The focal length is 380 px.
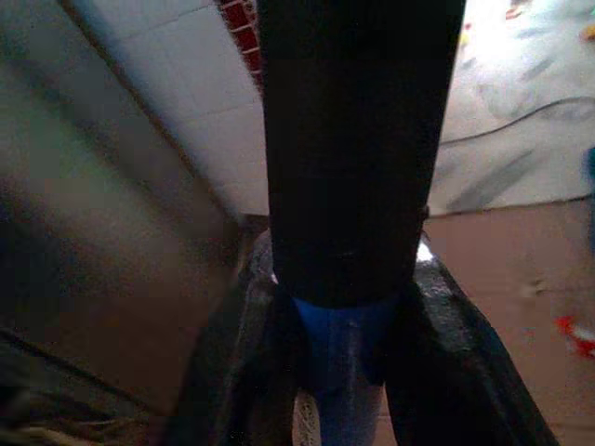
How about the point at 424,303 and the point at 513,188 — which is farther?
the point at 513,188

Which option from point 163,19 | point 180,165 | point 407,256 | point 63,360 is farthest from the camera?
point 180,165

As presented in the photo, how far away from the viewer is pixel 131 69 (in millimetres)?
927

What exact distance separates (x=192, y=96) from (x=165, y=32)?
0.520ft

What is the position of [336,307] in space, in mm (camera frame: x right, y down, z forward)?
(6, 15, 63)

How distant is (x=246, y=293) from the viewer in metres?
0.064

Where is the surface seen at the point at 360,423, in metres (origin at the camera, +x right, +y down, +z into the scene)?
(0.013, 0.045, 0.082)

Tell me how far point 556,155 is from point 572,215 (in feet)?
0.770

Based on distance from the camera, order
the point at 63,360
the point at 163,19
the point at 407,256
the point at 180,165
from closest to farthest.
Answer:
the point at 407,256 < the point at 63,360 < the point at 163,19 < the point at 180,165

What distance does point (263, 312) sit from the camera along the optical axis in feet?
0.199

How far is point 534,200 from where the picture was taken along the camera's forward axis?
3.346ft

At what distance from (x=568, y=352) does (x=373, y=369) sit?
90.3 centimetres

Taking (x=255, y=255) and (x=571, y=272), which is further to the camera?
(x=571, y=272)

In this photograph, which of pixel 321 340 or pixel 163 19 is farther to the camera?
pixel 163 19

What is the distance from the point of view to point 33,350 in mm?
620

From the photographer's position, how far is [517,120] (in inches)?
49.42

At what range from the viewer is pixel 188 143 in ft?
3.522

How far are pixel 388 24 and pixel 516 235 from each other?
1.054m

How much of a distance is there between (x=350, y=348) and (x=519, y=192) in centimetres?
115.8

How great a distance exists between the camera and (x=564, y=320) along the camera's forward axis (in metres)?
0.807

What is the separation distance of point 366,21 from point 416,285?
1.76 inches

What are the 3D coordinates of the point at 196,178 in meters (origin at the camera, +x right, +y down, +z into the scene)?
(-0.299, -0.112, 1.079)

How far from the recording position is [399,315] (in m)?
0.067
